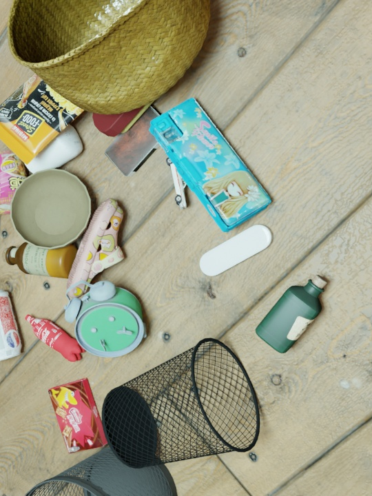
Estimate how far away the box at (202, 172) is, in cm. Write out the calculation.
Endpoints: (167, 111), (249, 218)
Real span ~ 22.4 cm
Span in the image = sqrt((249 - 167)**2 + (218 - 111)**2) = 135 px
Focal length ~ 630 px
Depth = focal length * real span / span in the image = 630 * 22.4 / 135 = 104.5 cm
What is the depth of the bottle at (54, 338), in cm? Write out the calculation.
Endpoints: (25, 315), (81, 357)
Real span ~ 13.7 cm
Span in the image = sqrt((81 - 25)**2 + (357 - 315)**2) = 70 px
Depth = focal length * real span / span in the image = 630 * 13.7 / 70 = 123.3 cm
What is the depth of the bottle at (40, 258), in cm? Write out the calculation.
Endpoints: (5, 257), (74, 259)
Real span ~ 13.6 cm
Span in the image = sqrt((74 - 5)**2 + (259 - 257)**2) = 69 px
Depth = focal length * real span / span in the image = 630 * 13.6 / 69 = 124.2 cm
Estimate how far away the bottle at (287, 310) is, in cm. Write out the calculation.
Endpoints: (323, 278), (268, 344)
Real span ~ 13.8 cm
Span in the image = sqrt((323 - 268)**2 + (344 - 278)**2) = 86 px
Depth = focal length * real span / span in the image = 630 * 13.8 / 86 = 101.1 cm
